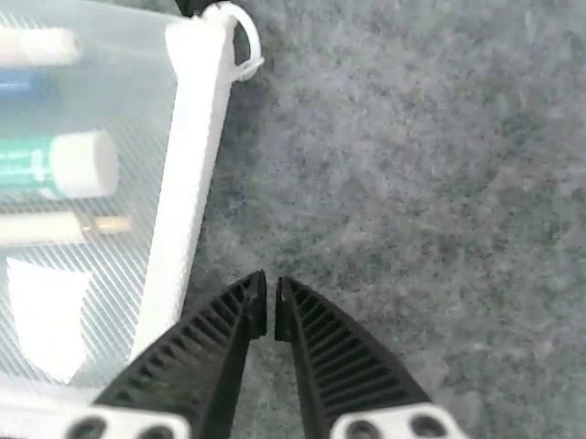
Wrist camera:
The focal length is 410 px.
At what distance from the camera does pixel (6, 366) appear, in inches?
About 5.1 inches from the camera.
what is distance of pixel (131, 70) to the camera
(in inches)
Approximately 5.2 inches.
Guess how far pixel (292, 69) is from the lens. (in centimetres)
Around 14.7 centimetres.
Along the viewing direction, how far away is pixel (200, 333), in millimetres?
That's 103 millimetres.
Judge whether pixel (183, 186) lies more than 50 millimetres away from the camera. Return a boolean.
true
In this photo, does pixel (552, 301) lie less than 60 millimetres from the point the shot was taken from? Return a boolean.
false
